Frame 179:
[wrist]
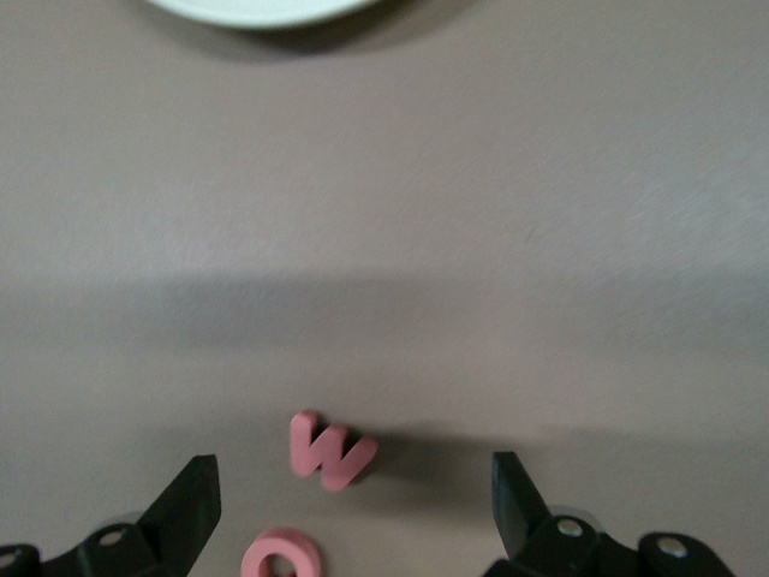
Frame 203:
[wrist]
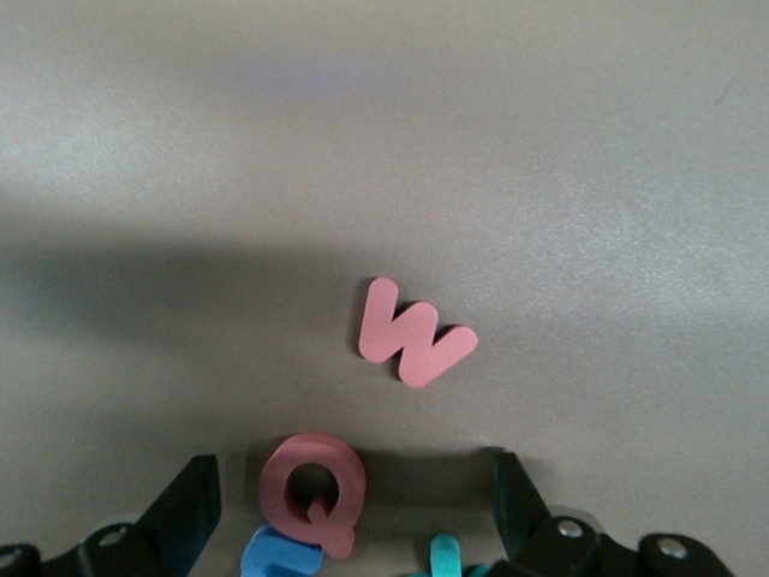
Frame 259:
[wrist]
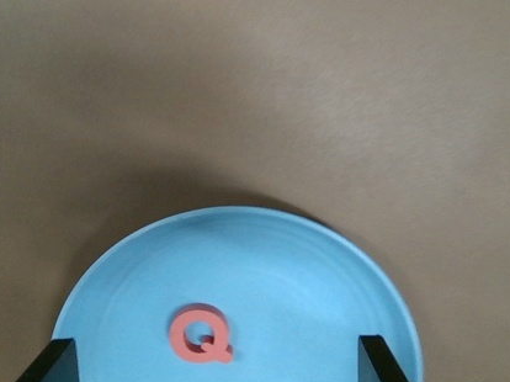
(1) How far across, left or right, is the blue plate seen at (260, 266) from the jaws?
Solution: right by 0.7 in
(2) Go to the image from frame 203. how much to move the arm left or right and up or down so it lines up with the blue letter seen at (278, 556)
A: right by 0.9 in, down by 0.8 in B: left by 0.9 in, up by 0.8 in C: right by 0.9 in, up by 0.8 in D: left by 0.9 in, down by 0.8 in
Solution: D: left by 0.9 in, down by 0.8 in
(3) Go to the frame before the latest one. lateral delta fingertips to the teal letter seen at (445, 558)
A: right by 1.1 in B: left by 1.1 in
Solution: A: right by 1.1 in
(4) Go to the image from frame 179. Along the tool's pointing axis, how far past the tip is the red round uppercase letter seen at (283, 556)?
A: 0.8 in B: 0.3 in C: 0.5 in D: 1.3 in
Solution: D: 1.3 in
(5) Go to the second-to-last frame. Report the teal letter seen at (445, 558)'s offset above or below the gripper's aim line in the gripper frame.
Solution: down by 0.8 in
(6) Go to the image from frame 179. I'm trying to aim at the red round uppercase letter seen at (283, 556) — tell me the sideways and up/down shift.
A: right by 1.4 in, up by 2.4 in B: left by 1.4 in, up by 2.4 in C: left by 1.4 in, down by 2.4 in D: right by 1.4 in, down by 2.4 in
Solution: C: left by 1.4 in, down by 2.4 in
